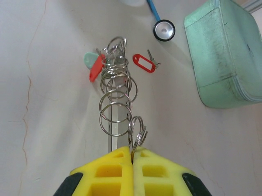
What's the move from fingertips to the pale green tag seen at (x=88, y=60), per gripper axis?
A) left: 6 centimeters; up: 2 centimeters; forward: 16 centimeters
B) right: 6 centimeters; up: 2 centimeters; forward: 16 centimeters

A)

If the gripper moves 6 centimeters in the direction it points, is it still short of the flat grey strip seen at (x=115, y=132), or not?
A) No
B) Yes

B)

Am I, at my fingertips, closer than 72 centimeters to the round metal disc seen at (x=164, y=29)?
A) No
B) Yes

B)

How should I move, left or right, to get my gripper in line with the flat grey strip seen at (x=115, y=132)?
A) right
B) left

B)

